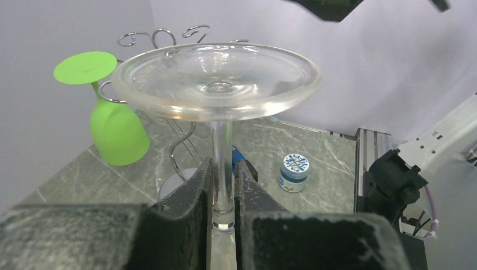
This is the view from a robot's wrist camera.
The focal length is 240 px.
width of the round tin at (295, 164) - 0.060 metres.
the round tin at (295, 164) overall length - 0.091 metres.
